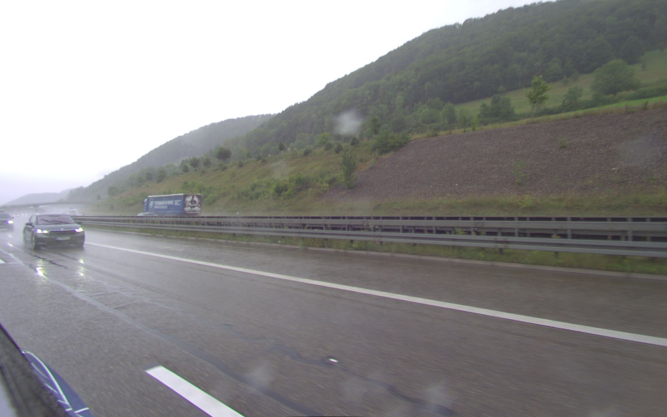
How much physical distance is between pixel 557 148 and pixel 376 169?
23.2m

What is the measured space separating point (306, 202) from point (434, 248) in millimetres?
38739

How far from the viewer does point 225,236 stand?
61.3ft

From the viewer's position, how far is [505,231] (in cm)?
1117

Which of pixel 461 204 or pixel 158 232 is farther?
pixel 461 204

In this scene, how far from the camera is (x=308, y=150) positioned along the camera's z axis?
3093 inches

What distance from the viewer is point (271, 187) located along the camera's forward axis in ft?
194

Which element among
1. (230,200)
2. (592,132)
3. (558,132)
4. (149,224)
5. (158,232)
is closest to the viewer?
(158,232)

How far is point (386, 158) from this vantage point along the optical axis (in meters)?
56.3

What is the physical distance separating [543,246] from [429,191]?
3092cm

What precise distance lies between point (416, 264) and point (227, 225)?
1408cm

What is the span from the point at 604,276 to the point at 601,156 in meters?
32.2

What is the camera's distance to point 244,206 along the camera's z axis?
58917 millimetres

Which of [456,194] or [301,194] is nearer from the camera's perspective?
[456,194]

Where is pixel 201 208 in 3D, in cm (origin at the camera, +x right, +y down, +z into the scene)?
(-1732, 17, 4743)

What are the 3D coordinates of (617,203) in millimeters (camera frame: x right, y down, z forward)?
(21310, -280, 25532)

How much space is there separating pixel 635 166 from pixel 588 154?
16.6 feet

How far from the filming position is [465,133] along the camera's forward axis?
5375 centimetres

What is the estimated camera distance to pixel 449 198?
35939 millimetres

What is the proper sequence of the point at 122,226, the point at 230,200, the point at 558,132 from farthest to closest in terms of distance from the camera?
the point at 230,200, the point at 558,132, the point at 122,226

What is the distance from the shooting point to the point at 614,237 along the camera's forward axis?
9.34 meters

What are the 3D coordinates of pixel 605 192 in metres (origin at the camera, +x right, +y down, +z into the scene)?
(21.80, -1.14, 27.28)

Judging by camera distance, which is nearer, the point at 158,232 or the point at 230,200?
the point at 158,232
